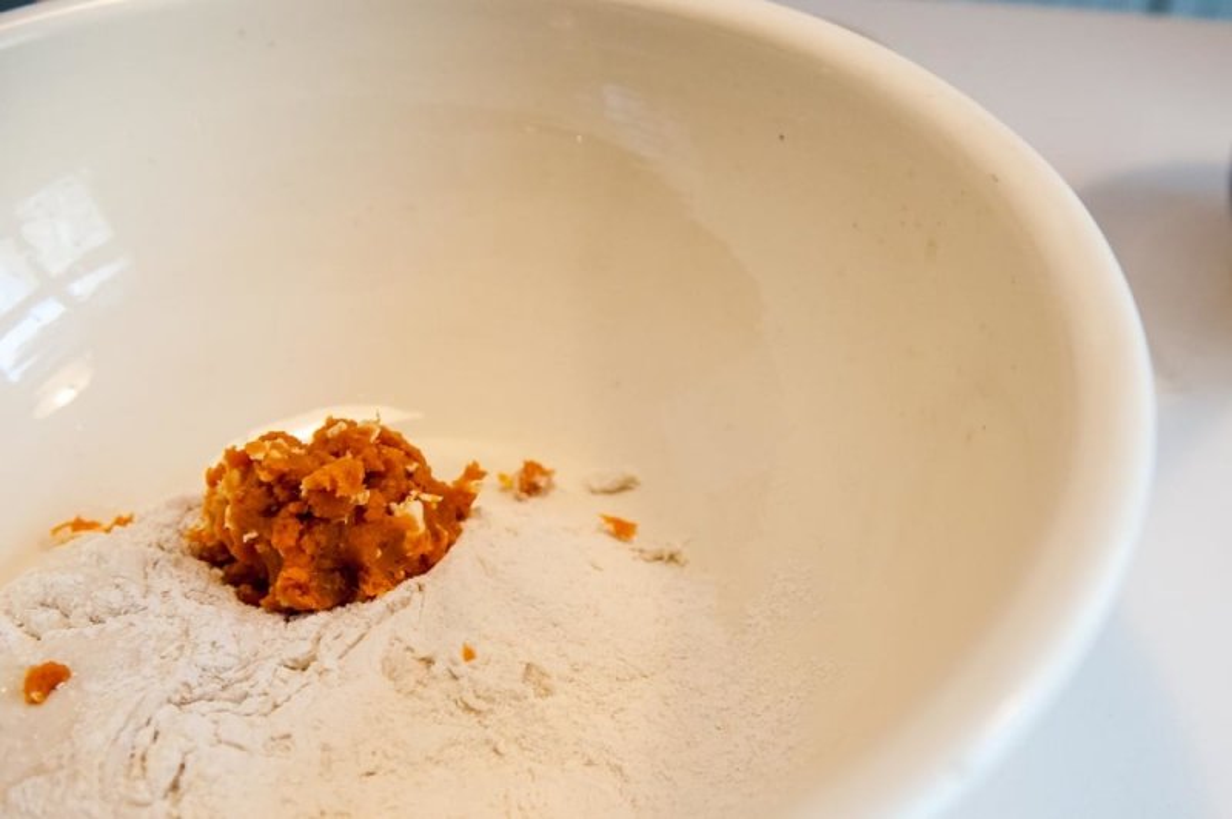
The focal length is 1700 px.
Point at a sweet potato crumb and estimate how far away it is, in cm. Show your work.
Location: (328, 516)
Edge pixels: (190, 534), (473, 498)
Span in the image = sqrt((473 - 190)^2 + (534 - 498)^2) = 285 px
Physical span ≈ 7.0 cm
Depth = focal length * physical span / span in the image = 1700 * 7.0 / 285 = 41.8 cm
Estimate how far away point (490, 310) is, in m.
0.487
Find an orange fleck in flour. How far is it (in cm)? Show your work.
Location: (87, 527)
Edge pixels: (51, 533), (131, 519)
Span in the image = sqrt((131 - 51)^2 + (533 - 519)^2) = 81 px
Physical span ≈ 2.1 cm
Depth = focal length * physical span / span in the image = 1700 * 2.1 / 81 = 44.1 cm
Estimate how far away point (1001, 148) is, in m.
0.372
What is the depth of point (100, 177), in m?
0.463
